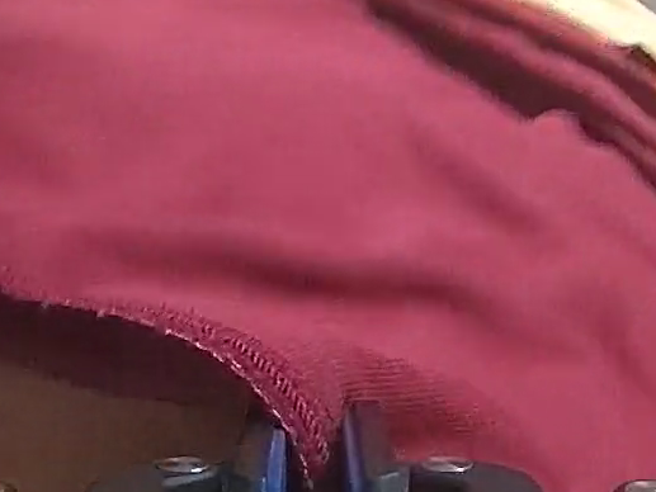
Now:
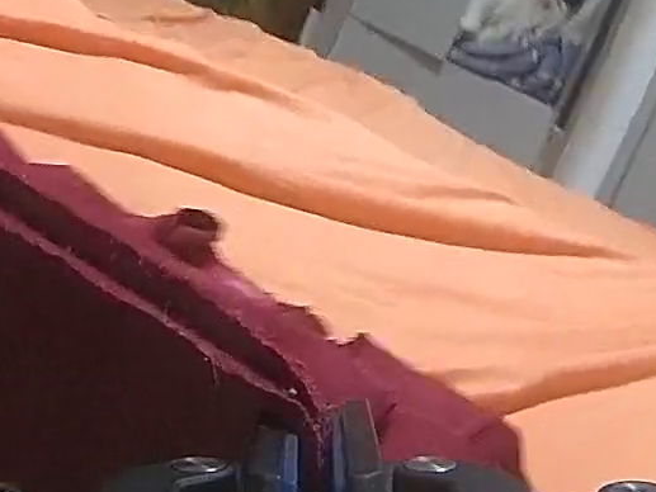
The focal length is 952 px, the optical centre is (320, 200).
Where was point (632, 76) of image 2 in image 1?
out of view
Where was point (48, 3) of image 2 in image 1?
out of view
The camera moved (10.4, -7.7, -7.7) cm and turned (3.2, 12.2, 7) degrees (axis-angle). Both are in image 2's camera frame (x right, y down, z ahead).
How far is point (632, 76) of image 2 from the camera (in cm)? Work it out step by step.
Same point in image 1: out of view, so can't triangulate
Estimated depth ≈ 304.7 cm
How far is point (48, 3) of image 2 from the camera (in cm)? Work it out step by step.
Same point in image 1: out of view, so can't triangulate
Estimated depth ≈ 107.8 cm
